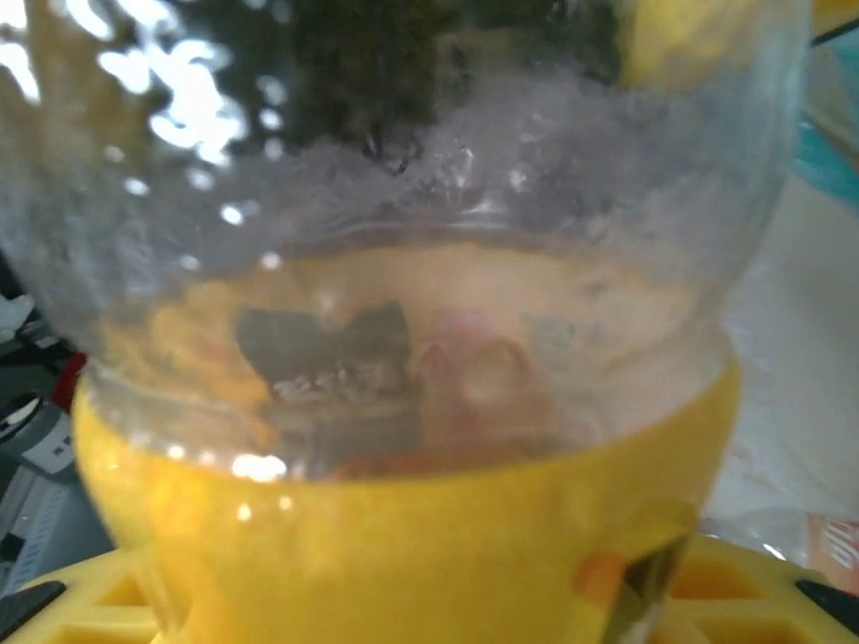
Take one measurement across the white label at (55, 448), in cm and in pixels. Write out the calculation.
Actual size: about 4.8 cm
Edge pixels: (44, 437), (70, 462)
Apparent size = sqrt((70 - 44)^2 + (462 - 437)^2) = 36 px
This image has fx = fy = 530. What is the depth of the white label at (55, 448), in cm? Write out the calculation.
Distance = focal length * actual size / apparent size = 530 * 4.8 / 36 = 70.7 cm
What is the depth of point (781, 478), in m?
0.41
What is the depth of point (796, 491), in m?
0.40
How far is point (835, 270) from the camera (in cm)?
52.1
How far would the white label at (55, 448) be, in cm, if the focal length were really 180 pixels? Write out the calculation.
Distance = focal length * actual size / apparent size = 180 * 4.8 / 36 = 24.0 cm
